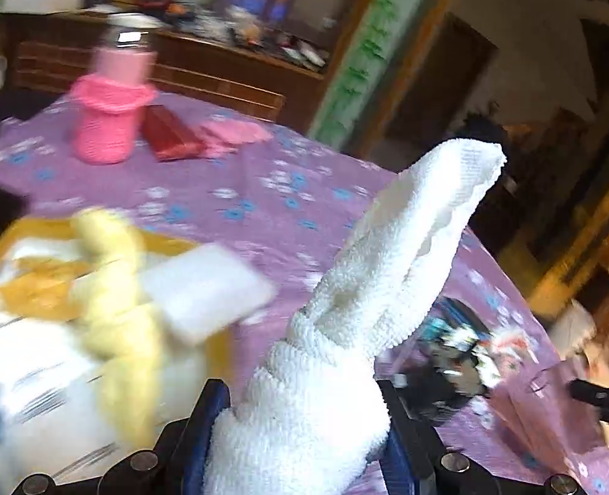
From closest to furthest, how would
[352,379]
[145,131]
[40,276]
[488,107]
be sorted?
[352,379] < [40,276] < [145,131] < [488,107]

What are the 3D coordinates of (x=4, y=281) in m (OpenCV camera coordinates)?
(-0.214, 0.018, 0.208)

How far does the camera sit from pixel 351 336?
95mm

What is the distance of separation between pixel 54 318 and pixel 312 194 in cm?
42.4

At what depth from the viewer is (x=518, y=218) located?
9.301 feet

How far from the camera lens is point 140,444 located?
0.18 meters

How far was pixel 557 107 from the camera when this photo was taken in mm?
4177

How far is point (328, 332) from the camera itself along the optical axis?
96 mm

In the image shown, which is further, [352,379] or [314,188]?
[314,188]

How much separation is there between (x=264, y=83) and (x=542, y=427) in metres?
1.21

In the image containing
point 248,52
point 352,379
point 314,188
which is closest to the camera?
point 352,379

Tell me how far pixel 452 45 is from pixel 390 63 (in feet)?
11.76

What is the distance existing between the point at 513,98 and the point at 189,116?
503.1 cm

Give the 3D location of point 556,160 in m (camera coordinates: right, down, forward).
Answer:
(2.319, -0.869, 2.878)

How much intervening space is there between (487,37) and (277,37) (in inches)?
161.19

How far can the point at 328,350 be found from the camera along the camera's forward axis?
0.09 m

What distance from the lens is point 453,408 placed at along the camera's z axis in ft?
0.93

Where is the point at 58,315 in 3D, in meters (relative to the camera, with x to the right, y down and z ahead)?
(-0.166, 0.042, 0.214)

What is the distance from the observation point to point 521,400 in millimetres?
388

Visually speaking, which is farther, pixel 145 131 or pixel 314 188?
pixel 314 188

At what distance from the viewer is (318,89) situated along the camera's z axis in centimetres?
124.8

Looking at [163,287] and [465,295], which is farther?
[465,295]

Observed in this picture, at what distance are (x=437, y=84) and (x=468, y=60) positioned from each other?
557 millimetres
